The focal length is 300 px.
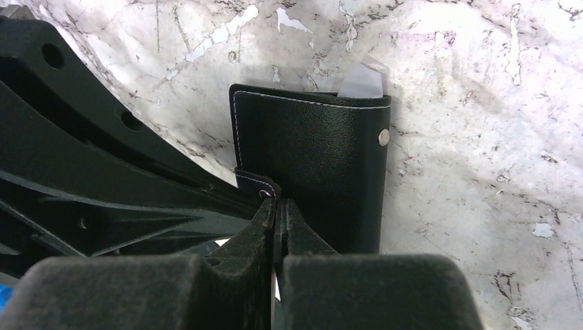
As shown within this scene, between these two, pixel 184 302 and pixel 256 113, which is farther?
pixel 256 113

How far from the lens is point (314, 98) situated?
123 mm

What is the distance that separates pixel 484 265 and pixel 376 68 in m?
0.09

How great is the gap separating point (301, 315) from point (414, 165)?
4.21 inches

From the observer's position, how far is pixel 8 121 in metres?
0.08

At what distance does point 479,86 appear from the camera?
0.331 feet

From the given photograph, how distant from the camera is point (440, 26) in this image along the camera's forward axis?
10.1cm

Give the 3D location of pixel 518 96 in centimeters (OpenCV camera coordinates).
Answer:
(7.3, -2.3, 9.6)

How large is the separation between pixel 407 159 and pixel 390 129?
1.4cm

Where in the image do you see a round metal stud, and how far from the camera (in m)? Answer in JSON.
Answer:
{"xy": [383, 137], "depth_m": 0.118}

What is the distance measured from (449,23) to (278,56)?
74 millimetres

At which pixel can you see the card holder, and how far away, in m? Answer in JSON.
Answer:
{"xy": [309, 165], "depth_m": 0.135}

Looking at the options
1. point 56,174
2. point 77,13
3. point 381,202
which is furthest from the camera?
point 77,13

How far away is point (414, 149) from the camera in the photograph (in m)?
0.12

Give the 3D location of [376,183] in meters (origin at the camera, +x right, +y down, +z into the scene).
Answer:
(0.035, 0.007, 0.125)

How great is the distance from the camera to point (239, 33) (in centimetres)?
15.1

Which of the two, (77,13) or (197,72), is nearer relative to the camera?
(197,72)

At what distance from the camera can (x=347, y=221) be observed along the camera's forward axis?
0.13 m

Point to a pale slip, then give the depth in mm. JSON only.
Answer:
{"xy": [360, 79], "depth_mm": 122}

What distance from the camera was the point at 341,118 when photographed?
0.12 meters
